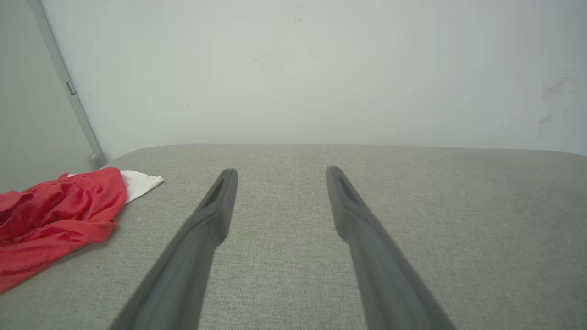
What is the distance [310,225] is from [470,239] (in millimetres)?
182

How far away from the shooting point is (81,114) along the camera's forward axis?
26.01 inches

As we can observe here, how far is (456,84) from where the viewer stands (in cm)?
58.8

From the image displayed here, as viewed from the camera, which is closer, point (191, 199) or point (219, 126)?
point (191, 199)

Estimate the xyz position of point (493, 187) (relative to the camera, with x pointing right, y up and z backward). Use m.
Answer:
(0.309, -0.043, -0.330)

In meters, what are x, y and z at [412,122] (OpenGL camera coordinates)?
(0.349, 0.107, -0.640)

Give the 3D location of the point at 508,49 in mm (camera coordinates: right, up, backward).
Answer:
(556, 282, -541)

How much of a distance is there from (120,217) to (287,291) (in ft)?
0.788

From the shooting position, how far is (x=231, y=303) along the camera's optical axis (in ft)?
0.641

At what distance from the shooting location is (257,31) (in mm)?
553

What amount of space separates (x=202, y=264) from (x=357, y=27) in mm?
617

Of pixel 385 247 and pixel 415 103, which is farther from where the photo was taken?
pixel 415 103

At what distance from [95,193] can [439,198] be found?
1.521ft

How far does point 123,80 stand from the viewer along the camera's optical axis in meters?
0.621

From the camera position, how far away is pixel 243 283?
0.211 m

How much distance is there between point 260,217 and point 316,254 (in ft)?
0.274

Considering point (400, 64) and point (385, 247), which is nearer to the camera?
point (385, 247)

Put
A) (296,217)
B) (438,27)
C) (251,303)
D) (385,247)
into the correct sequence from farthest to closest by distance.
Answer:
1. (438,27)
2. (296,217)
3. (251,303)
4. (385,247)

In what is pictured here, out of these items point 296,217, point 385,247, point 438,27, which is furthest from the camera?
point 438,27

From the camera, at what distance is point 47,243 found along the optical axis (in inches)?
8.66

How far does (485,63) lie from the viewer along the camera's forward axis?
561 mm

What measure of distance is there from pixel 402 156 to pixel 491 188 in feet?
0.474

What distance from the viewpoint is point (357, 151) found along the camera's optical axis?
0.447 meters
